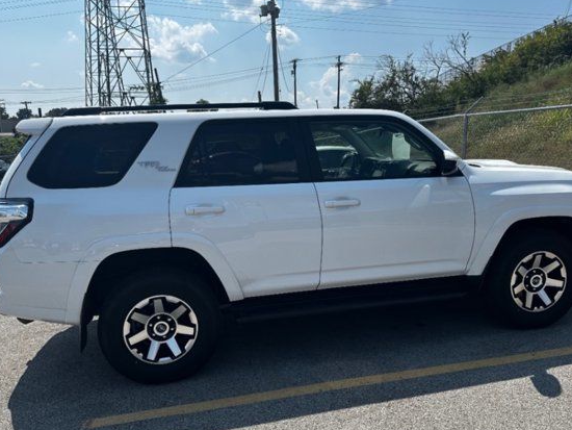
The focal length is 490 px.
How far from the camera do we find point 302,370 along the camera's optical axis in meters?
3.61

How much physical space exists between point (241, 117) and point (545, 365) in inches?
113

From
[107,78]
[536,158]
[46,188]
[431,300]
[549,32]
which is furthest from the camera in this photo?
[107,78]

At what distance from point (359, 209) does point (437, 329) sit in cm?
146

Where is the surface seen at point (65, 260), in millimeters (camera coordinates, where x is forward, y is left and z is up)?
(3197, 1466, -303)

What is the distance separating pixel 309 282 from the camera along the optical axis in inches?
143

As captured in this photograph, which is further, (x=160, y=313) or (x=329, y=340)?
(x=329, y=340)

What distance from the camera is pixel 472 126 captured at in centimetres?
1571

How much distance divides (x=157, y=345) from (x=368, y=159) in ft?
7.02

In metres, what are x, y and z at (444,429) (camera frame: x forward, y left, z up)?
(2.82, -0.92, -1.24)

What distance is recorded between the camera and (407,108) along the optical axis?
33.5m

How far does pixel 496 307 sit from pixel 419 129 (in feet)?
5.36

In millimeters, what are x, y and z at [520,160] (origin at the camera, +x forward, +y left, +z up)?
(12010, -5721, 1318)

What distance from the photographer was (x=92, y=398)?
3272mm

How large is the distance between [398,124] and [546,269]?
177 centimetres

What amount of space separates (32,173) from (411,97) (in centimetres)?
3346

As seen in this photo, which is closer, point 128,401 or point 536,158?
point 128,401

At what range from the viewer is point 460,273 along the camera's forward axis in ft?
13.1

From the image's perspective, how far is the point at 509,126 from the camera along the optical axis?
47.2ft

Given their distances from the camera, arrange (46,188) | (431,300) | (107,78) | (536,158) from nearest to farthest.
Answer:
(46,188)
(431,300)
(536,158)
(107,78)

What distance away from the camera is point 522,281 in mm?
4111

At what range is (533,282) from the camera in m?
4.14
